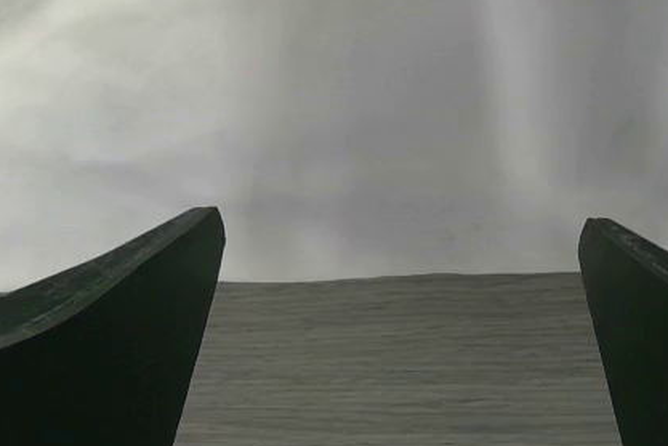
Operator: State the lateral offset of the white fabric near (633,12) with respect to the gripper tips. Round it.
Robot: right: 2 in
